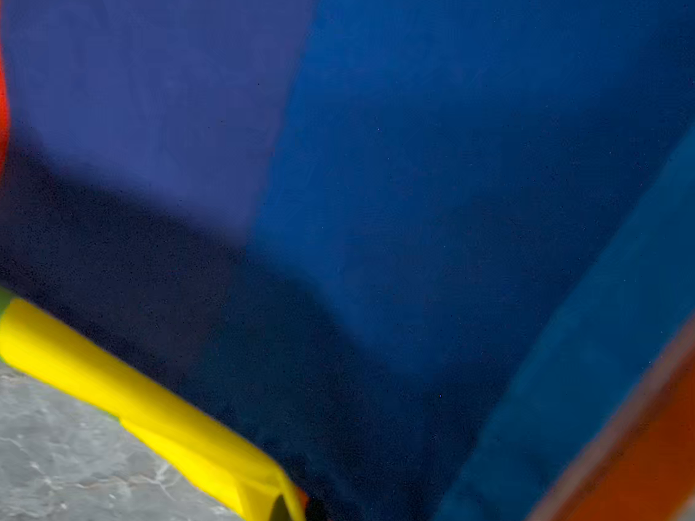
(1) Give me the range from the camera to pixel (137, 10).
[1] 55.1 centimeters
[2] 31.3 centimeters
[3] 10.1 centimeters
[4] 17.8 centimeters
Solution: [3] 10.1 centimeters
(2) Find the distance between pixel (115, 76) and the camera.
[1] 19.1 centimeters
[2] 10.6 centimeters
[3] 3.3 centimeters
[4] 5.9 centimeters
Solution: [2] 10.6 centimeters
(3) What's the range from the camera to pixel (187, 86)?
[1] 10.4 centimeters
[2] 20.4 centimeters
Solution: [1] 10.4 centimeters
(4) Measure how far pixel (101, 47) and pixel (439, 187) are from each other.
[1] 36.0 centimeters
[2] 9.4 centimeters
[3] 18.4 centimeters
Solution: [2] 9.4 centimeters
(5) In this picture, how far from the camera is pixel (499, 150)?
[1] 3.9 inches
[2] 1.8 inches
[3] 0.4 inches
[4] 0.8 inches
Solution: [1] 3.9 inches
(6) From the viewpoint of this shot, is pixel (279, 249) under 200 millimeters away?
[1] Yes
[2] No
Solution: [1] Yes
